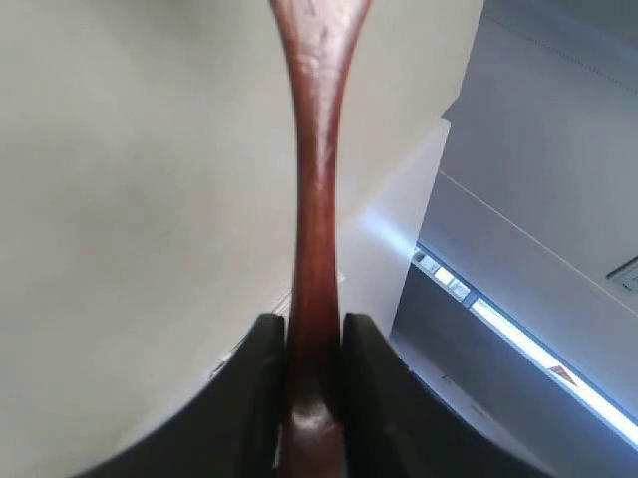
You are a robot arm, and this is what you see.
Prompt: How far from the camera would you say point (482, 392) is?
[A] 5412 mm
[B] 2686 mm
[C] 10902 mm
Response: B

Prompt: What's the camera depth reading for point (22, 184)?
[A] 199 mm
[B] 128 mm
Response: A

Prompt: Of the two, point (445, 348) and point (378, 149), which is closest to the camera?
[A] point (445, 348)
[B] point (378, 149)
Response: B

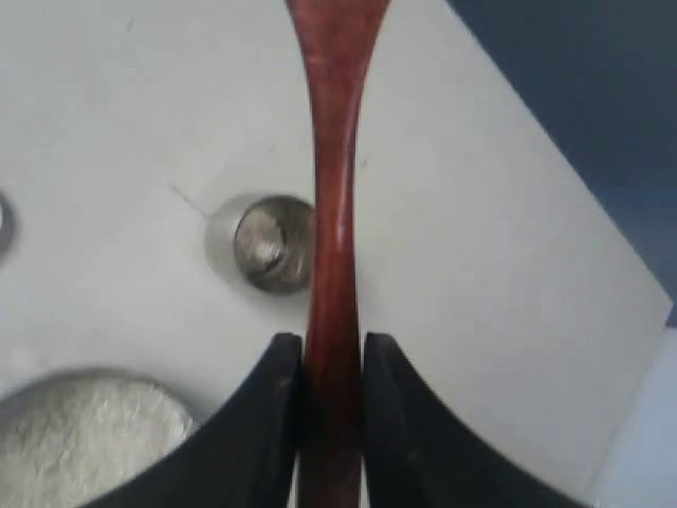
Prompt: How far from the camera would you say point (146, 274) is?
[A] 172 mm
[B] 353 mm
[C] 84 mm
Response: B

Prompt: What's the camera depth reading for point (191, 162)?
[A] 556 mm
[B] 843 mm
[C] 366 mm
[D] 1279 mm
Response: C

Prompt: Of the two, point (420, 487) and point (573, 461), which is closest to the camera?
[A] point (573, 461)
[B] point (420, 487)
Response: B

